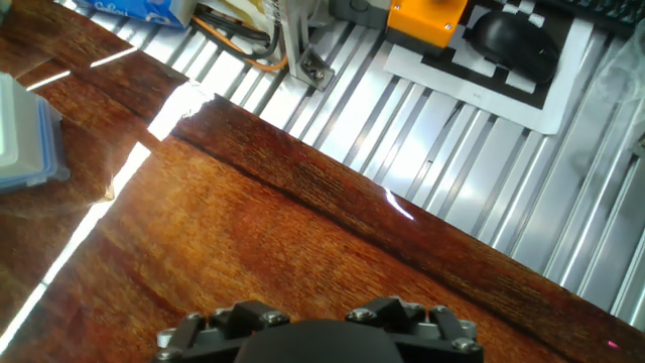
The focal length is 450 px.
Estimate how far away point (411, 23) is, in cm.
49.6
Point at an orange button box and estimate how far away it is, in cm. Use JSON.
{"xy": [428, 16], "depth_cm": 48.5}
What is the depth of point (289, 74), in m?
0.539
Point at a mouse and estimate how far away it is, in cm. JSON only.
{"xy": [514, 36], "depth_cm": 51.3}
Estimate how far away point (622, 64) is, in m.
0.509
